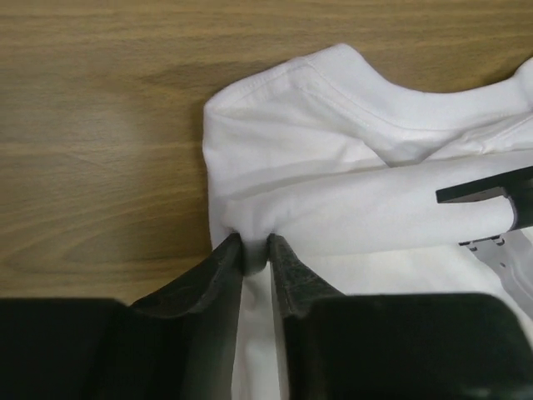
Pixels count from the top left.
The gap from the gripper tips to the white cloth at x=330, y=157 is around 5 cm.
